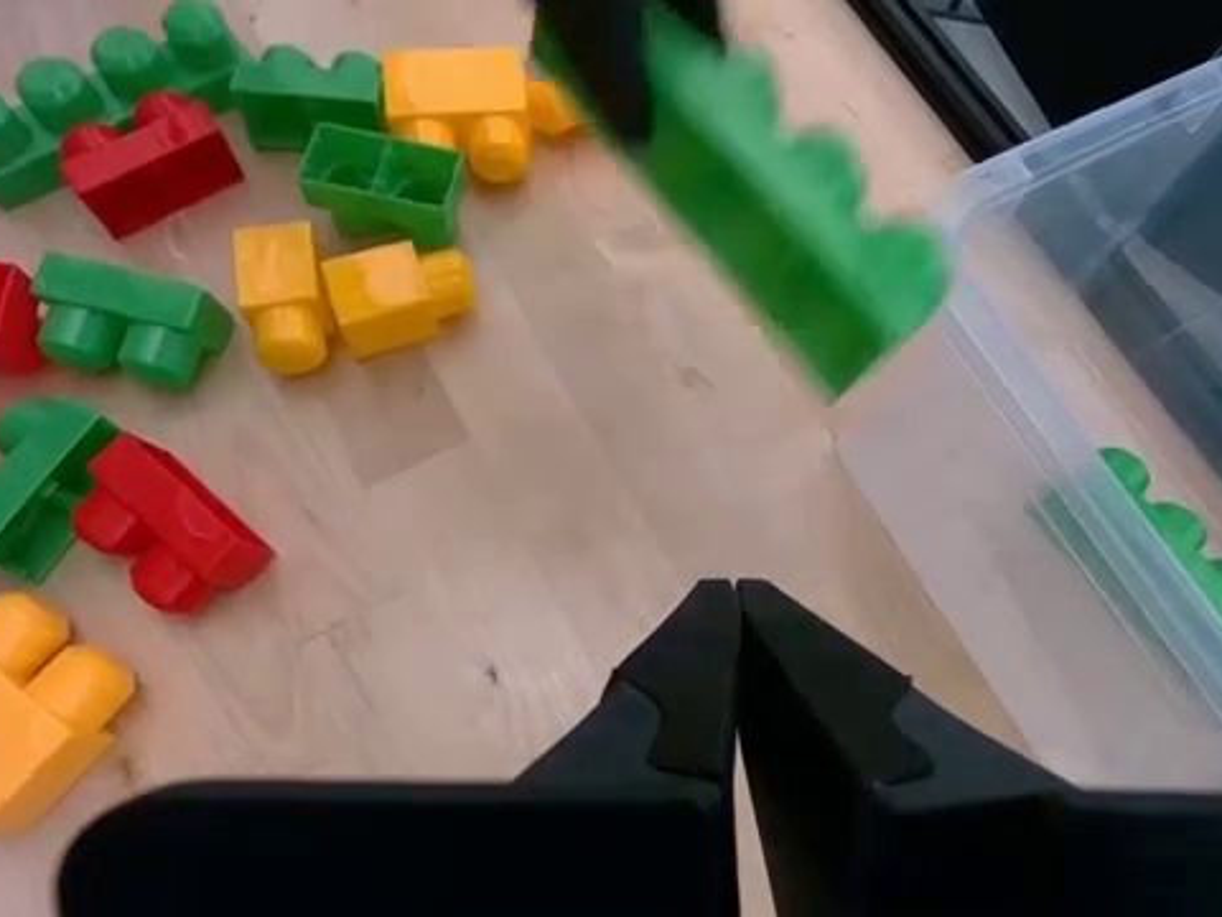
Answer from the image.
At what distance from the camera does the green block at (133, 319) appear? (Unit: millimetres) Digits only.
319
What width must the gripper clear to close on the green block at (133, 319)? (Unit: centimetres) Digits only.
3.8
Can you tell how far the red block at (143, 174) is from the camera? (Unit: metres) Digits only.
0.344
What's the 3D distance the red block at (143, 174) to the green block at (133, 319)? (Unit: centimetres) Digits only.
7.1
